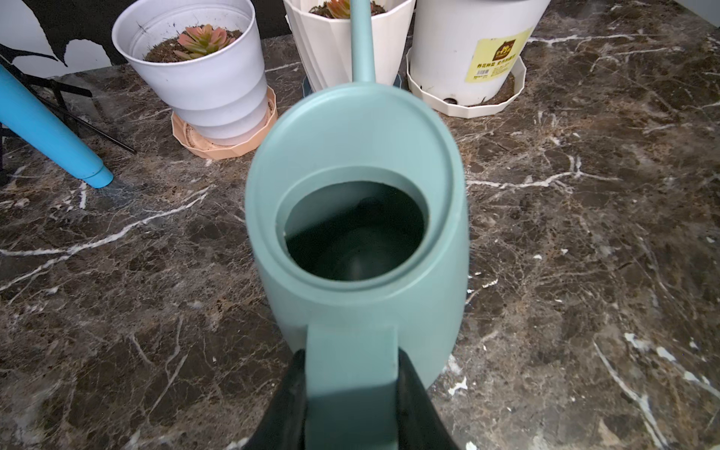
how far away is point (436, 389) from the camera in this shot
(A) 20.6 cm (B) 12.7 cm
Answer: (A) 20.6 cm
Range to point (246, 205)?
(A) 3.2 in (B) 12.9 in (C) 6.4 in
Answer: (A) 3.2 in
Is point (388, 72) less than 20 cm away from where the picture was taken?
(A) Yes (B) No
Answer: (B) No
